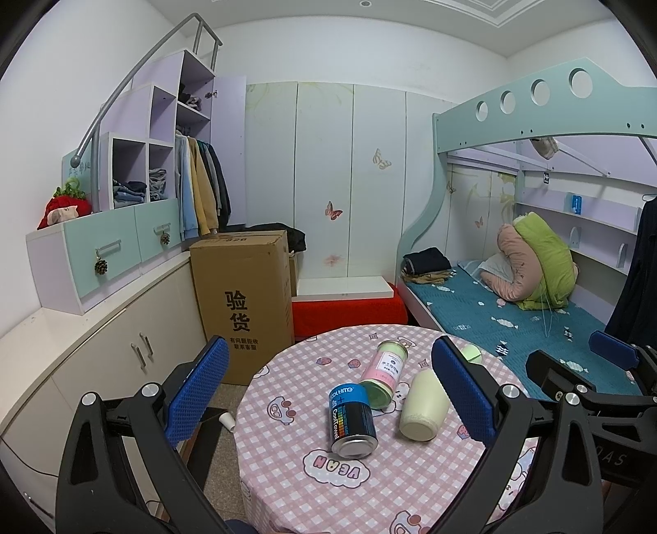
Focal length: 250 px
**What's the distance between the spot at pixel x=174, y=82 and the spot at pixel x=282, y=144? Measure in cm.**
It comes to 87.9 cm.

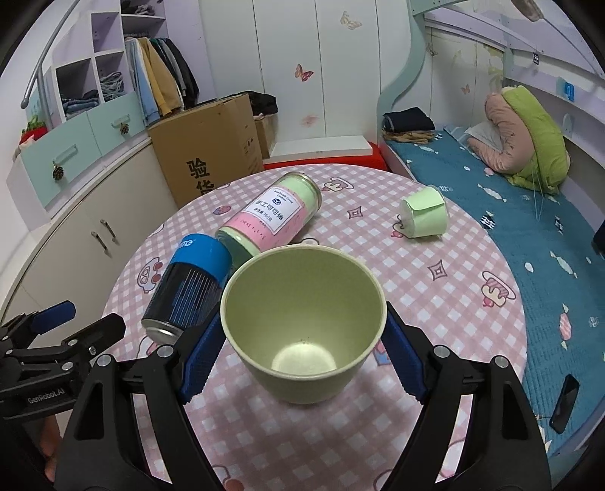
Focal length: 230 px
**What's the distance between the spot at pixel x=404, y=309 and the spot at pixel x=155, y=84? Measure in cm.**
It comes to 139.2 cm.

